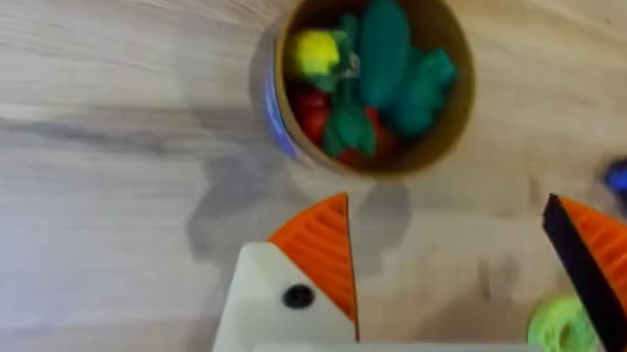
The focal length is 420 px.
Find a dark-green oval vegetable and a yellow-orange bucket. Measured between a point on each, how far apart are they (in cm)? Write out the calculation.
Dark-green oval vegetable: at (385, 36), depth ≈ 26.8 cm
Yellow-orange bucket: at (287, 111), depth ≈ 23.9 cm
Offset across the image ≈ 8.0 cm
Depth offset = 26.8 − 23.9 = 2.9 cm
Straight-line distance = √(offset across the image² + depth offset²) = √(8.0² + 2.9²) = 8.5 cm
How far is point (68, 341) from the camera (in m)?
0.286
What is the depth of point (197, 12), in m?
0.309
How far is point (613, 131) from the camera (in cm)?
49.4
